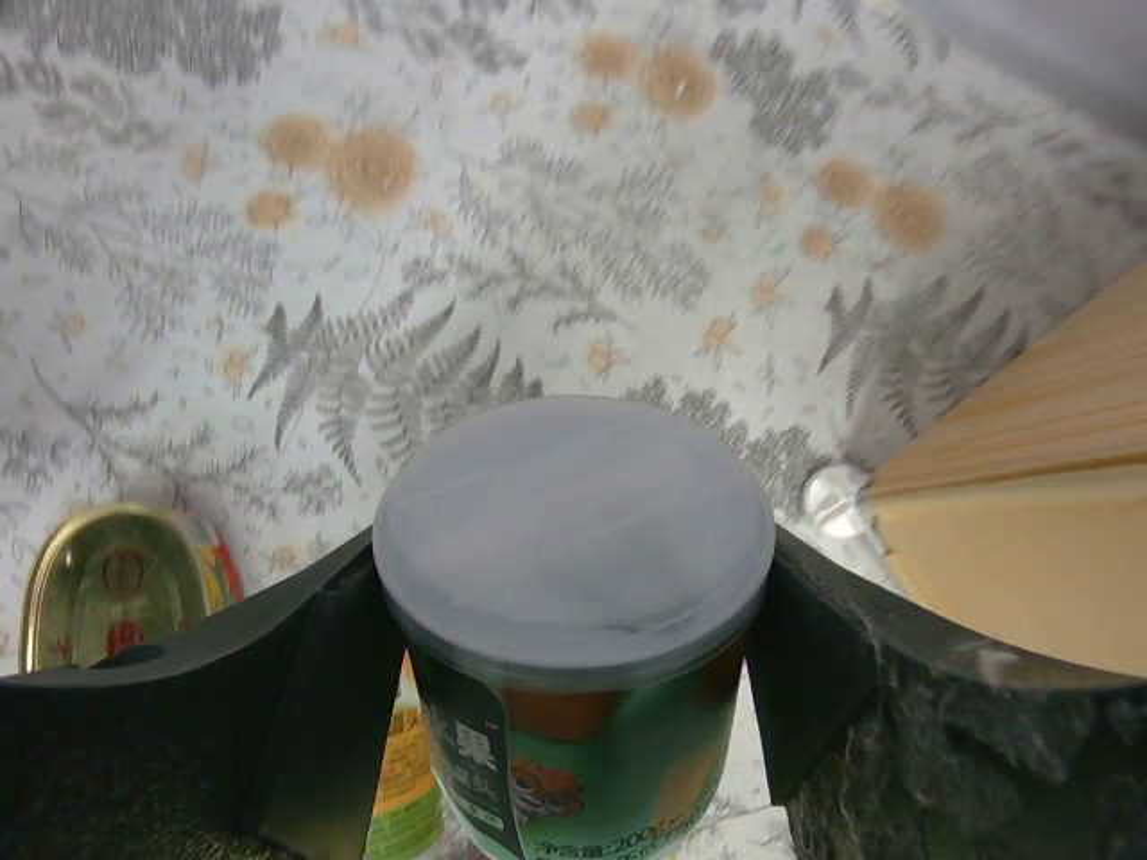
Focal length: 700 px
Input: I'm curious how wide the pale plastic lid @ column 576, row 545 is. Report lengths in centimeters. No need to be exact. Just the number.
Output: 6
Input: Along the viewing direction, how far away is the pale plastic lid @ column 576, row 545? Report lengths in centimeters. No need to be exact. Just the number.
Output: 11
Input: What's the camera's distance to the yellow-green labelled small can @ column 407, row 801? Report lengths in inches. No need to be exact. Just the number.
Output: 10
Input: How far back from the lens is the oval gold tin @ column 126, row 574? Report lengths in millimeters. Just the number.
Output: 280
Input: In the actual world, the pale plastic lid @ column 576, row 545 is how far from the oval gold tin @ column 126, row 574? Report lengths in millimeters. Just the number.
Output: 255
